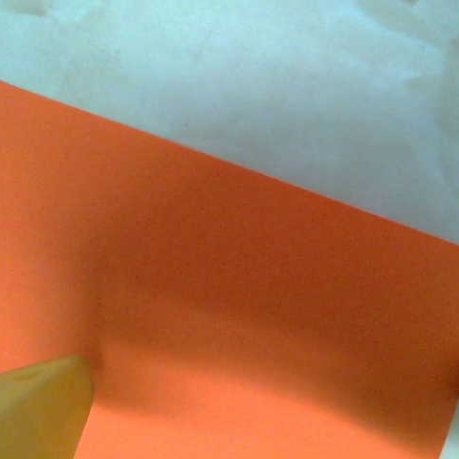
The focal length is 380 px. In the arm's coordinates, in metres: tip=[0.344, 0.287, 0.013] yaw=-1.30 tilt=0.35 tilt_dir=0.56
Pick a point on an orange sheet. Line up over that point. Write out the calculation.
Orange sheet: pixel (252, 317)
Where the gripper would land: (277, 368)
Offset right in the image ≈ -0.006 m
Offset up in the image ≈ 0.013 m
Image right, in the arm's axes = (cos(yaw), sin(yaw)) = (cos(-1.30), sin(-1.30)) = (0.267, -0.964)
Image up, in the arm's axes = (-sin(yaw), cos(yaw)) = (0.964, 0.267)
Move = offset right * image right + offset up * image up = -0.006 * (0.267, -0.964) + 0.013 * (0.964, 0.267) = (0.011, 0.009) m
Goal = tip + move = (0.344, 0.287) + (0.011, 0.009) = (0.355, 0.296) m
Distance to move = sqrt(0.011^2 + 0.009^2) = 0.014 m
Lined up to begin with (within 0.02 m)? 0.014 < 0.02, so yes
